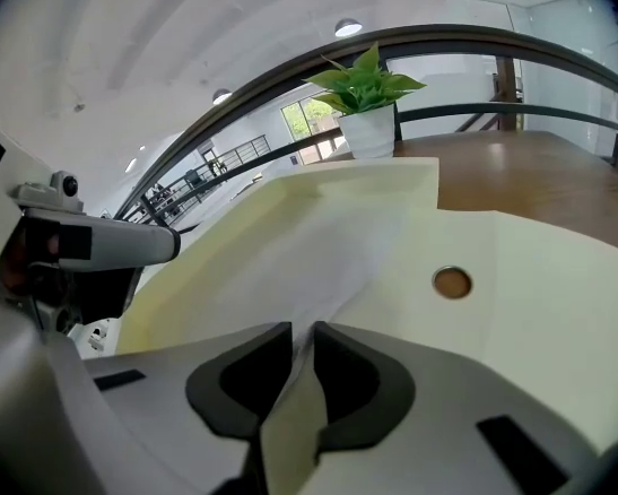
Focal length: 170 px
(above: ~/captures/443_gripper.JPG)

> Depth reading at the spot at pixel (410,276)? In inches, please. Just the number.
4.5
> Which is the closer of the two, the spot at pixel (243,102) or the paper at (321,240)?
paper at (321,240)
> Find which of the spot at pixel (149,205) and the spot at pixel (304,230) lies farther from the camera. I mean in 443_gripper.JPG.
spot at pixel (149,205)
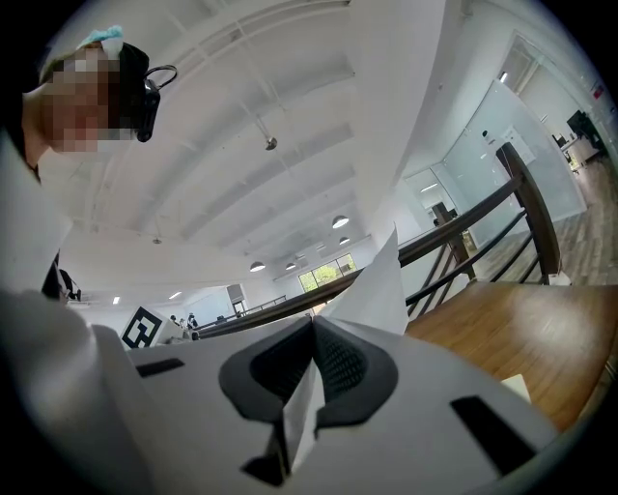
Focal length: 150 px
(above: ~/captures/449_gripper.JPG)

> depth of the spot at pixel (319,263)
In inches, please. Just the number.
251.0
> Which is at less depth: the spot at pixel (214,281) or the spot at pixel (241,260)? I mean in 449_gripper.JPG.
spot at pixel (214,281)
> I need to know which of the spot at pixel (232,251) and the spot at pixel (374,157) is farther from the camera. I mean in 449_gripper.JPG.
spot at pixel (232,251)
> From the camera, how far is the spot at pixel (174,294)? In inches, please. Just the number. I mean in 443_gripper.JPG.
6.2
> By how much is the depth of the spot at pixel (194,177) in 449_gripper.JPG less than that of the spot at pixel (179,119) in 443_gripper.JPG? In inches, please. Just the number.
34.6
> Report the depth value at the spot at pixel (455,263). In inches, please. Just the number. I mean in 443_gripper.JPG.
4.1
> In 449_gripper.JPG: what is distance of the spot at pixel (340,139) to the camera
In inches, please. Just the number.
114.4
